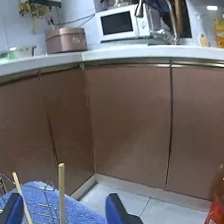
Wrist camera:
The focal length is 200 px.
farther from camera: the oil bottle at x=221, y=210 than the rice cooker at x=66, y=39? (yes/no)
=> no
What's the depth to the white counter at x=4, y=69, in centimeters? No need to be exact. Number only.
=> 58
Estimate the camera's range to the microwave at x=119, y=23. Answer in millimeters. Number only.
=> 1377
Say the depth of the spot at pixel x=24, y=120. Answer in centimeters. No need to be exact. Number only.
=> 69
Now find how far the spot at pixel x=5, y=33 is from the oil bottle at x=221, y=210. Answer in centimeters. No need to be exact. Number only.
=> 160
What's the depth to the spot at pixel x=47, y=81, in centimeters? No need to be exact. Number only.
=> 79
